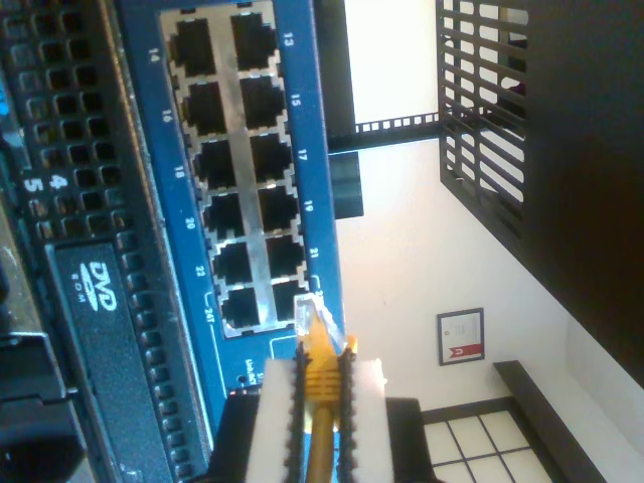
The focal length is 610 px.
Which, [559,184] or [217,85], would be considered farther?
[559,184]

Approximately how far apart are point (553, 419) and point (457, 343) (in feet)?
2.63

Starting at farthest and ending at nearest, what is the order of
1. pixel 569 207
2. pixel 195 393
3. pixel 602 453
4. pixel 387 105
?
pixel 602 453, pixel 387 105, pixel 569 207, pixel 195 393

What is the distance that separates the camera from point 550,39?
0.34 metres

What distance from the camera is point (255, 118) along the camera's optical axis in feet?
0.49

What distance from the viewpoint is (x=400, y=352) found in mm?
4054

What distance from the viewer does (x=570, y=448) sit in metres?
3.45

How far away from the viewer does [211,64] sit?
0.473 feet

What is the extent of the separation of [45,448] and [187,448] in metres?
0.04

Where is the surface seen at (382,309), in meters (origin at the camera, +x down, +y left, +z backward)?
(0.435, -0.332, -3.793)

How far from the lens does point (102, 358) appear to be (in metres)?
0.16

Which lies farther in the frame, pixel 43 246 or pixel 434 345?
pixel 434 345

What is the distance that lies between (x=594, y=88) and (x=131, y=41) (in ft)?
0.81

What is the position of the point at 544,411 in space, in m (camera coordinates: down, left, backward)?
(1.093, -1.370, -3.928)

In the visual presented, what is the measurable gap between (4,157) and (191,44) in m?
0.05

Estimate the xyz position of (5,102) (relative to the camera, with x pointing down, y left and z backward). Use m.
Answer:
(-0.028, 0.067, -0.128)

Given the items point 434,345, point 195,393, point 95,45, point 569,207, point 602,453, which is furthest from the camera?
point 434,345

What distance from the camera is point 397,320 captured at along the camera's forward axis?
12.730 ft

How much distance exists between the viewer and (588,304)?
0.34 metres

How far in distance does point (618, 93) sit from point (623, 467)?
356.1cm

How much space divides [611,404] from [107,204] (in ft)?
13.06

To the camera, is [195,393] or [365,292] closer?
[195,393]

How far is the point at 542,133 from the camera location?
37.0 cm
